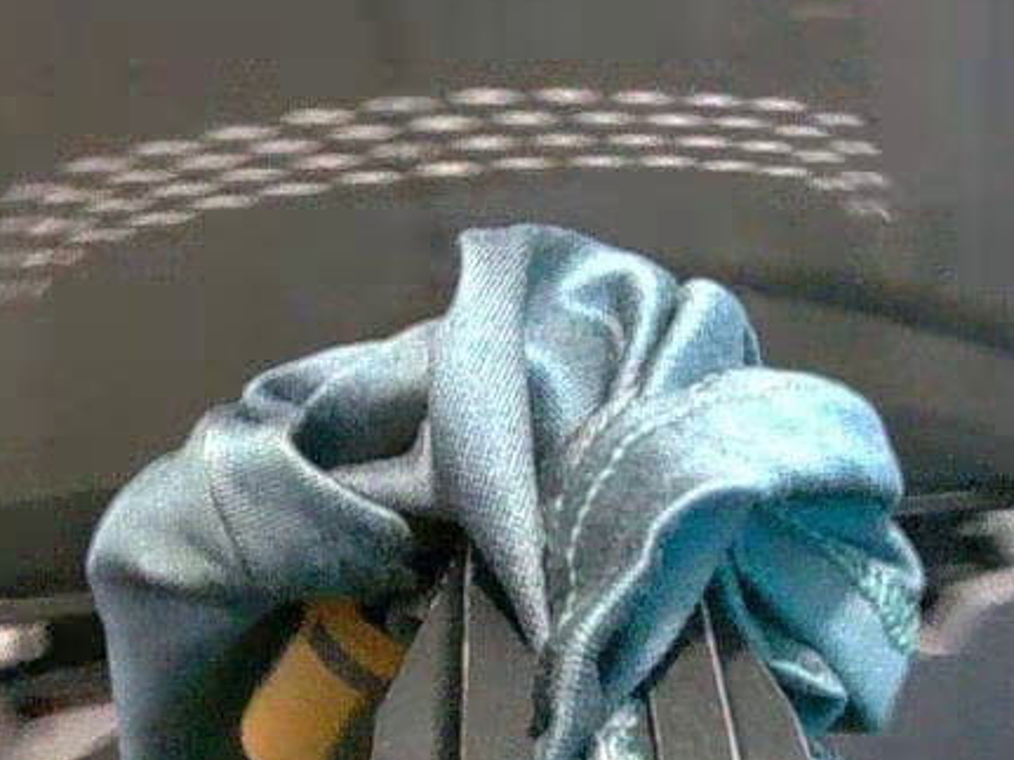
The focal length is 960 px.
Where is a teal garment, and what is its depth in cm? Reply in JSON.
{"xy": [589, 415], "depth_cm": 9.1}
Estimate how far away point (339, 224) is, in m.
0.27
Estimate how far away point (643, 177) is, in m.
0.27
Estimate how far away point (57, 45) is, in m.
0.24
